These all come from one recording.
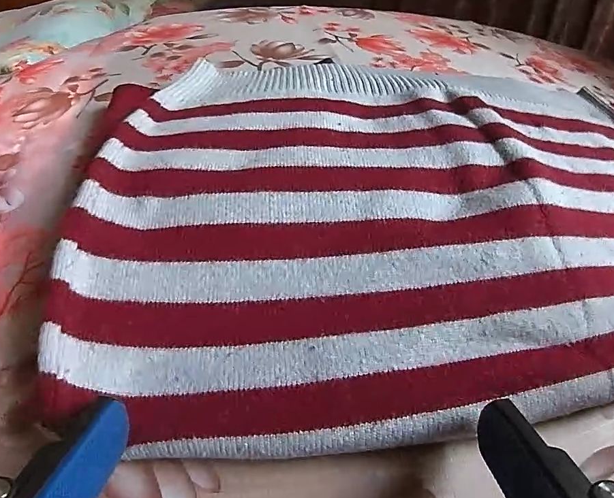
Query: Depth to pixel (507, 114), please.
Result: I'd say 22.4 centimetres.
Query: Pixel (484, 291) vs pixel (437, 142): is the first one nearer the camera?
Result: Yep.
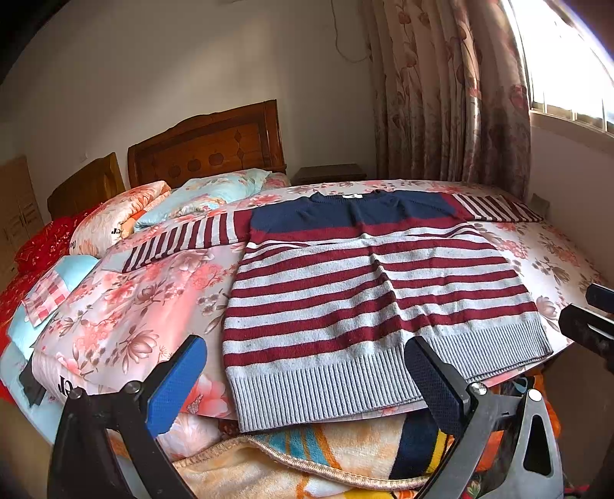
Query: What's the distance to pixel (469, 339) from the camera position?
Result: Roughly 18.8 centimetres.
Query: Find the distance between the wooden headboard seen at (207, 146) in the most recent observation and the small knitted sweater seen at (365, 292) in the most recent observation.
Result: Roughly 191.5 centimetres.
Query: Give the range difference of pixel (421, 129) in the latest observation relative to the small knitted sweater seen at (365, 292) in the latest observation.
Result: 64.6 centimetres.
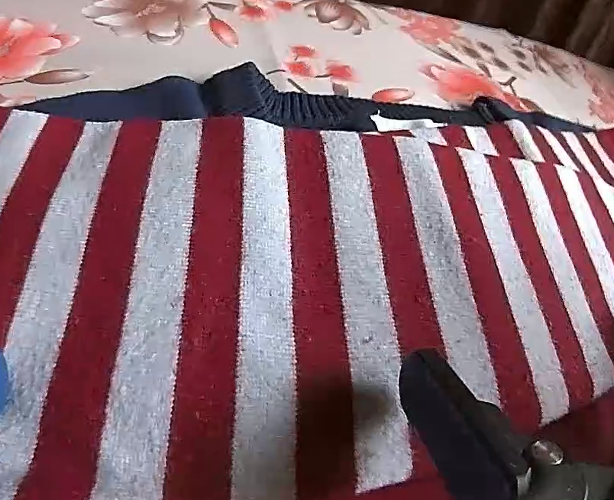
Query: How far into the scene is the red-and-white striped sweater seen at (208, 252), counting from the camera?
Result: It's roughly 14.0 centimetres from the lens.
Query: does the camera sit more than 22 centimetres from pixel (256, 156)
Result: Nope.
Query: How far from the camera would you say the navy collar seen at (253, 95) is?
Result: It's 19.8 centimetres away.
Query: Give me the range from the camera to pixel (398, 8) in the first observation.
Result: Estimated at 130.6 centimetres.
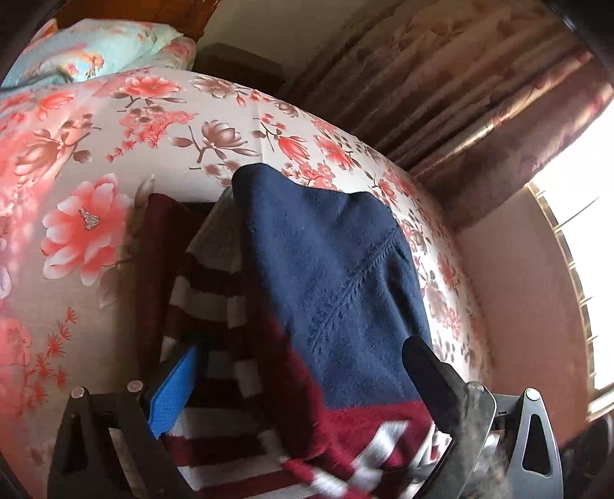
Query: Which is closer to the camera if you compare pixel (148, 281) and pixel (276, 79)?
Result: That would be pixel (148, 281).
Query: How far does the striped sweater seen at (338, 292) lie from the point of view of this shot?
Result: 14.4 centimetres from the camera.
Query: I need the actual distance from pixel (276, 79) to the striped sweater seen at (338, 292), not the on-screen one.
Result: My estimate is 139.7 centimetres.
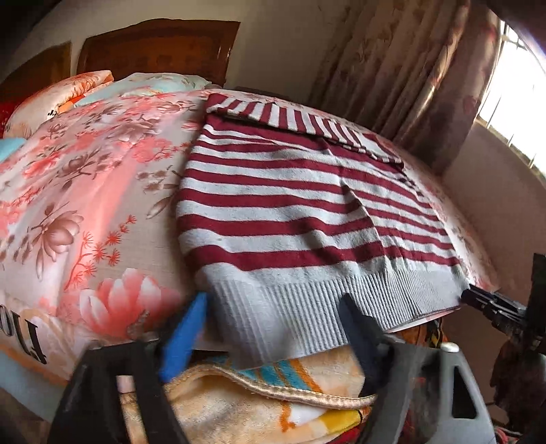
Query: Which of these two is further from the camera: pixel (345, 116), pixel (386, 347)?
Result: I think pixel (345, 116).
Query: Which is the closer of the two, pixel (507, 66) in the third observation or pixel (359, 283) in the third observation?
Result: The nearer one is pixel (359, 283) in the third observation.
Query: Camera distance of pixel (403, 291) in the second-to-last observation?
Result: Around 17.7 centimetres.
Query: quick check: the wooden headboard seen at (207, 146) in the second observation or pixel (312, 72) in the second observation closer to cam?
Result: Pretty sure it's pixel (312, 72) in the second observation.
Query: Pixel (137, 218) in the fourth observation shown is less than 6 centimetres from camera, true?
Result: Nope.
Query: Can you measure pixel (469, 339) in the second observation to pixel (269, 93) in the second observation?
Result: Close to 200.0 centimetres.
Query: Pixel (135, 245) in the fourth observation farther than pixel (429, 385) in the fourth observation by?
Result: Approximately 4.4 centimetres.
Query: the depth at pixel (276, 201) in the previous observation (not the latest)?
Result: 13.9 centimetres.
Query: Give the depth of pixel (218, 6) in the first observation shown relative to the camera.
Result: It's roughly 134.6 centimetres from the lens.
